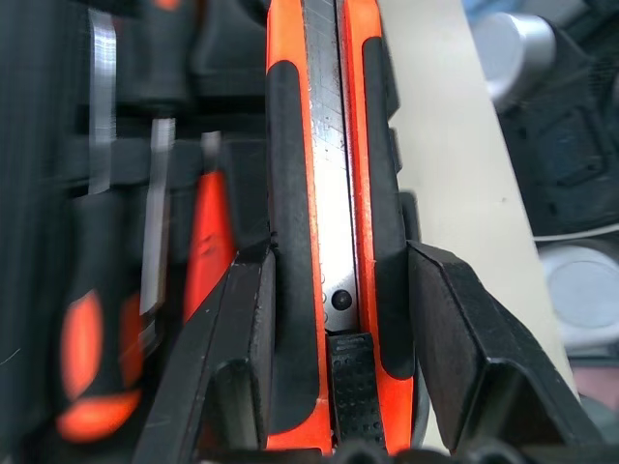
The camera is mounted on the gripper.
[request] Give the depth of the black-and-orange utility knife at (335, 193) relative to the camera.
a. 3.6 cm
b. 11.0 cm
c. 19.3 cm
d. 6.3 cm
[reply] b
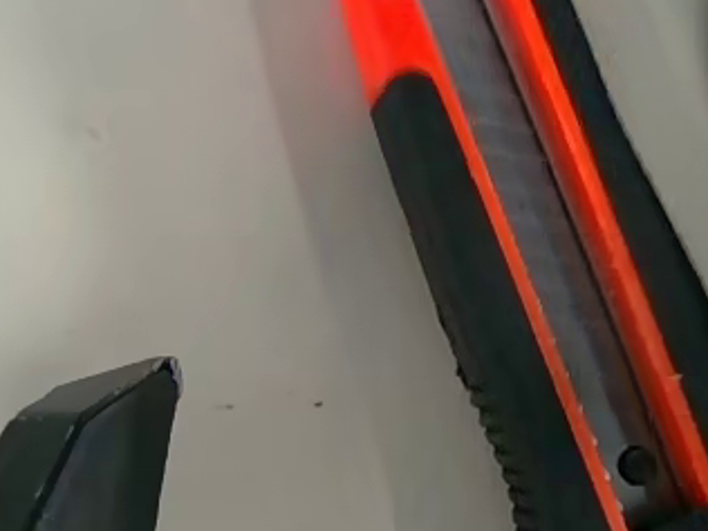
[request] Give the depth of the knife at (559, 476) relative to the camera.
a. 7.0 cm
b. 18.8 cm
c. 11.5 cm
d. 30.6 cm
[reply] c
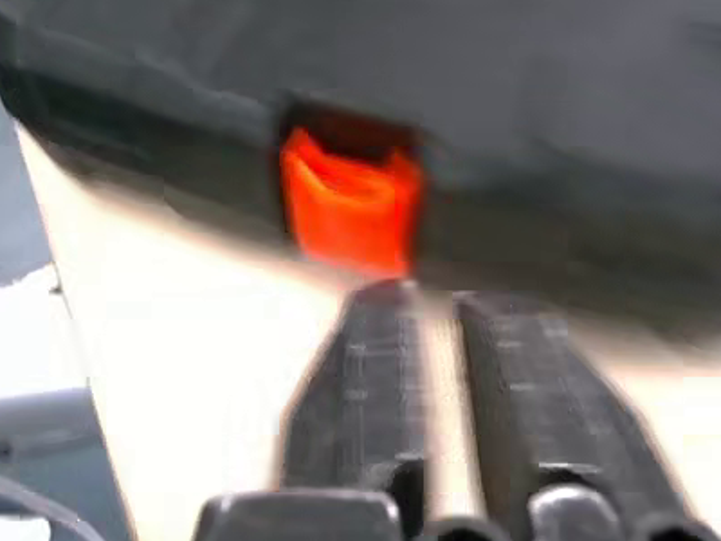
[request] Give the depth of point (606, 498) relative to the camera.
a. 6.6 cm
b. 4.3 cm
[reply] a
